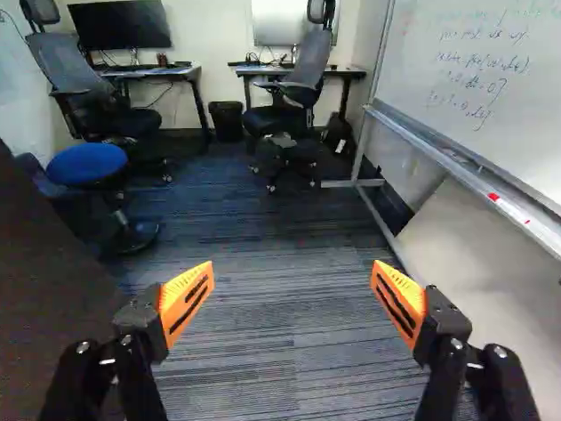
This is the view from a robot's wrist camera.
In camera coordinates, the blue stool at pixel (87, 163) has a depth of 0.992 meters.
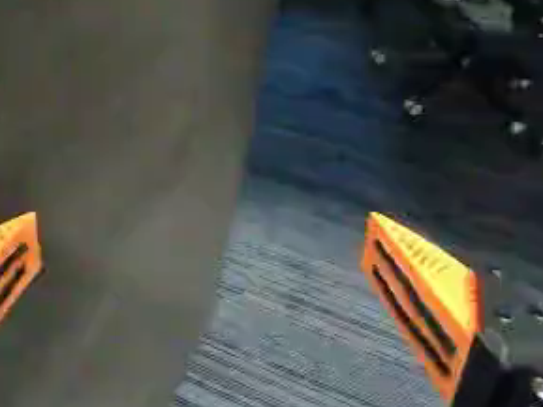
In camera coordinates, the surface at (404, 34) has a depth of 2.276 meters.
